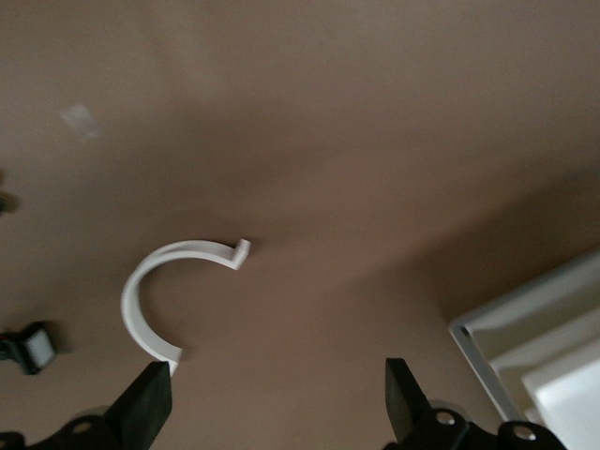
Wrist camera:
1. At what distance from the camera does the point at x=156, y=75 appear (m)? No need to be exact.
The point at x=156, y=75 sits about 0.32 m away.
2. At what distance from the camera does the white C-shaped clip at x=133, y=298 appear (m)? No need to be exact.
The white C-shaped clip at x=133, y=298 sits about 0.40 m away.
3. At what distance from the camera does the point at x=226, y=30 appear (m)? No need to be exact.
The point at x=226, y=30 sits about 0.31 m away.
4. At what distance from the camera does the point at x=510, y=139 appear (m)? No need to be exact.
The point at x=510, y=139 sits about 0.37 m away.
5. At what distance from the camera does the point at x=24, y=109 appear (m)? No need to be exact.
The point at x=24, y=109 sits about 0.32 m away.
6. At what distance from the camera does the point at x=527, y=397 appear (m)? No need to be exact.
The point at x=527, y=397 sits about 0.36 m away.
